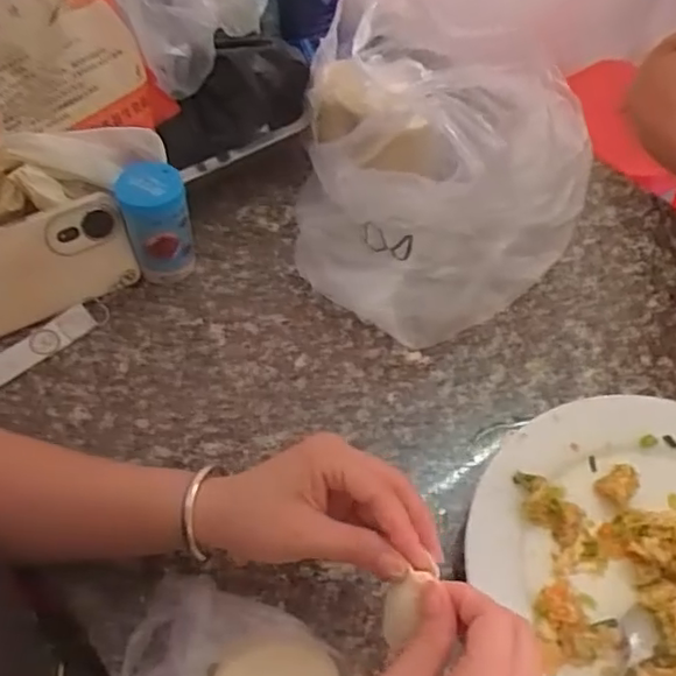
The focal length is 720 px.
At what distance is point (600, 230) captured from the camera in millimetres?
645

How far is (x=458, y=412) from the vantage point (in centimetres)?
52.5

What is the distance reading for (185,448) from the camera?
501mm

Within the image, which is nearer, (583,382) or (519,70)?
(583,382)

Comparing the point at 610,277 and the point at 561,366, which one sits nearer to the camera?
the point at 561,366

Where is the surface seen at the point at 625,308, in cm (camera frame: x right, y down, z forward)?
(23.6, -2.4, 59.0)

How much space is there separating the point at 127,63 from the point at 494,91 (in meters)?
0.333

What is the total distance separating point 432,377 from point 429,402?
0.94 inches

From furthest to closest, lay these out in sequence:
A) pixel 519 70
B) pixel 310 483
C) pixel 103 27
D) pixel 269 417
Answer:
pixel 519 70, pixel 103 27, pixel 269 417, pixel 310 483

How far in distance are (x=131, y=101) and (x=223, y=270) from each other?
15.3 cm

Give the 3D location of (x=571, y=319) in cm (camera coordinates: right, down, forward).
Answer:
(18.9, -1.5, 58.0)

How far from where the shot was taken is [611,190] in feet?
2.211

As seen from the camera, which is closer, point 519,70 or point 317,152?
point 317,152

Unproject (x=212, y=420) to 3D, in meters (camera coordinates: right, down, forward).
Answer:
(-0.090, 0.059, 0.514)

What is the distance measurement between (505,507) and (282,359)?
0.197 meters

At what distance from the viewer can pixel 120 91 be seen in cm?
57.3

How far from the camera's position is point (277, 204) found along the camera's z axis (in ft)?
2.144

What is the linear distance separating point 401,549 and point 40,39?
451 millimetres

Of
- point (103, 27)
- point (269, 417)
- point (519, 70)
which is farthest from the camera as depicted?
point (519, 70)

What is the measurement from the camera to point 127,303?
22.71 inches

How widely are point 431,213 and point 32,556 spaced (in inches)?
13.40

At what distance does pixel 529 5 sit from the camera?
46.03 inches

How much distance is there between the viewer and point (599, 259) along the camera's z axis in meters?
0.624
